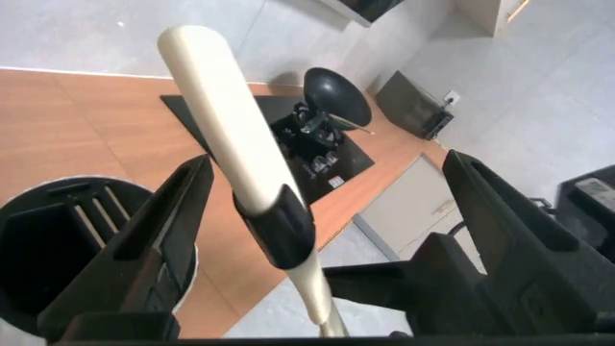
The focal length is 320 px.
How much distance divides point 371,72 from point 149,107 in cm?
130.4

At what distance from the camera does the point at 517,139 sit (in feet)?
5.89

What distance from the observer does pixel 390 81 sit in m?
1.89

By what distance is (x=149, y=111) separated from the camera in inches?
26.89

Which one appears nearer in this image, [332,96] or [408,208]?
[332,96]

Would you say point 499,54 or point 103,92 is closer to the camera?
point 103,92

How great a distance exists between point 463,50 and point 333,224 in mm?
1583

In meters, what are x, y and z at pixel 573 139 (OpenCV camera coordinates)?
(1.456, -0.204, 1.670)

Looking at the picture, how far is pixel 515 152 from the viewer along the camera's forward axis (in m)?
1.81

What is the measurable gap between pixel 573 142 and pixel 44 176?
2.22 metres

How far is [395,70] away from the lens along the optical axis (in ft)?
6.37

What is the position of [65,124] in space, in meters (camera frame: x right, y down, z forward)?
(-0.414, -0.091, 0.526)

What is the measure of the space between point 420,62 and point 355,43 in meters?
0.82

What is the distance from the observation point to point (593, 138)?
1626 millimetres

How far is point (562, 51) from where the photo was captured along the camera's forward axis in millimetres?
1610

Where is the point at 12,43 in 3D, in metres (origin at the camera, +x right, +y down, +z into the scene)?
(-0.513, -0.233, 0.534)

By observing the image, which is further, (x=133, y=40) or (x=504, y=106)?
(x=504, y=106)

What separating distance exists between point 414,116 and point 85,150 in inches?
65.17

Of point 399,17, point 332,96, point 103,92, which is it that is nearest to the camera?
point 103,92

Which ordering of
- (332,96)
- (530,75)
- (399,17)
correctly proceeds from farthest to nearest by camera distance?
(530,75) > (399,17) > (332,96)

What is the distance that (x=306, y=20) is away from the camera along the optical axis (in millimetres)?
1002

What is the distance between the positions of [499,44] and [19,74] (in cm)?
208.3

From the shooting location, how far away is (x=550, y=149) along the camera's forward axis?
173.1cm
